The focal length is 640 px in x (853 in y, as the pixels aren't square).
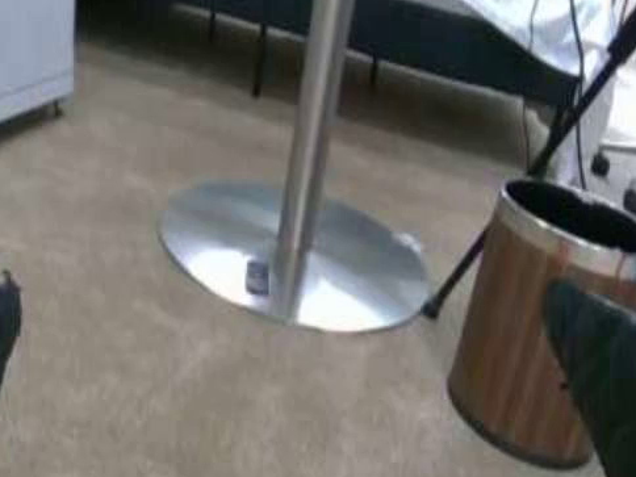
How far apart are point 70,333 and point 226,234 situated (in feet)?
1.38

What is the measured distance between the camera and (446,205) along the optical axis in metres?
1.74

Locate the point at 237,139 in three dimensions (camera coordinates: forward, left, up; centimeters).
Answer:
(181.6, 23.5, 20.9)

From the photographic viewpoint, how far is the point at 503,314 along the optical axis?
88.3 centimetres

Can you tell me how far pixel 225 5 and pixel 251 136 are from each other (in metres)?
0.59

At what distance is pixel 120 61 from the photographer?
2.28m

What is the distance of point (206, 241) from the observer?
1208 mm

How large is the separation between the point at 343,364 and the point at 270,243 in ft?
1.09

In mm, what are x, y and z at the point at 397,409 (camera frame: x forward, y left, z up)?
(923, -110, -184)

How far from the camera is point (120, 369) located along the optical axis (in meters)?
0.84

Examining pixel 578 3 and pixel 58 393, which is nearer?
pixel 58 393

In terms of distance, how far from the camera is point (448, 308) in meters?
1.22

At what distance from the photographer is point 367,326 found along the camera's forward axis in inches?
42.23

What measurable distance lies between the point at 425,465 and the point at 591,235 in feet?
1.25

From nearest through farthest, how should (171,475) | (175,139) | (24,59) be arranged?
(171,475), (24,59), (175,139)

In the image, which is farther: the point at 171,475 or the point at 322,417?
the point at 322,417

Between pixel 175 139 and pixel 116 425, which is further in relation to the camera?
pixel 175 139

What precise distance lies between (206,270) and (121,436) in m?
0.41

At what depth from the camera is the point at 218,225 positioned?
127.6 cm

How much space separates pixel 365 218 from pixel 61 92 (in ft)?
2.65

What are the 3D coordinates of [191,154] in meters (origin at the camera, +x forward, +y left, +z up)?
(1.626, 0.330, 0.162)

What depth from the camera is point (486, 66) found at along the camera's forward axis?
215.3 centimetres

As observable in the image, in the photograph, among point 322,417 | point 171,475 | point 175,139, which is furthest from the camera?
point 175,139
